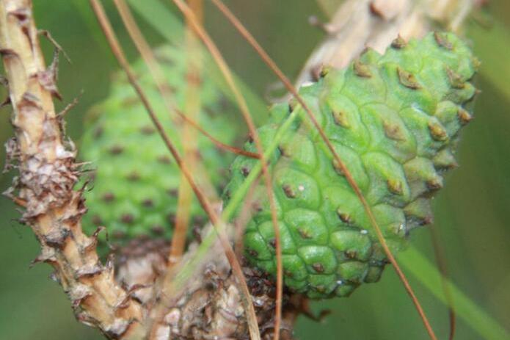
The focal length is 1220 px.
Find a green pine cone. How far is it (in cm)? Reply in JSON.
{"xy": [376, 152], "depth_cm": 21.2}
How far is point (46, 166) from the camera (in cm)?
20.1
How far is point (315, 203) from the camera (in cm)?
21.1
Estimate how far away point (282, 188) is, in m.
0.212
